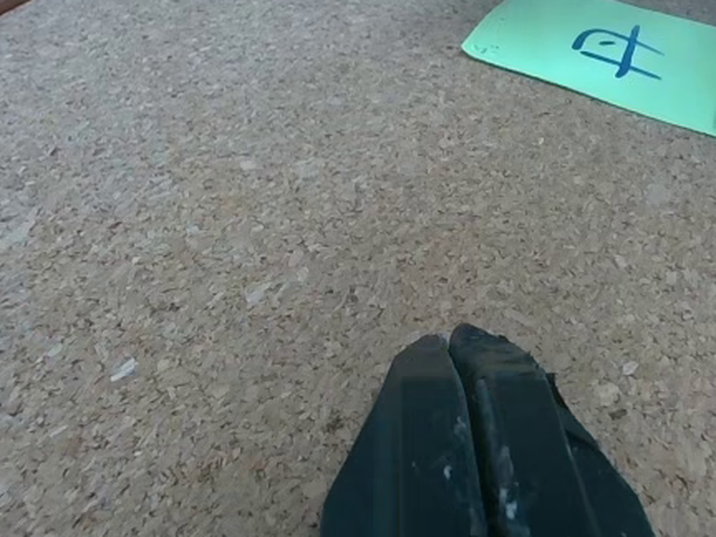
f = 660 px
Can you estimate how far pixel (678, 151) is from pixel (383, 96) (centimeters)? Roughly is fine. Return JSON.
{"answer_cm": 7}
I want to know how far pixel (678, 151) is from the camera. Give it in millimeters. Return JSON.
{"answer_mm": 144}
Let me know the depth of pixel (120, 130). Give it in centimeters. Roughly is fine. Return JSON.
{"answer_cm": 15}
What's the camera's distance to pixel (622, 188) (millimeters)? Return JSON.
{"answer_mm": 135}
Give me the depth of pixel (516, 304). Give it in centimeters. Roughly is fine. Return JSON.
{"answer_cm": 11}
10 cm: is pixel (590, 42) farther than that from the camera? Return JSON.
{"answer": true}
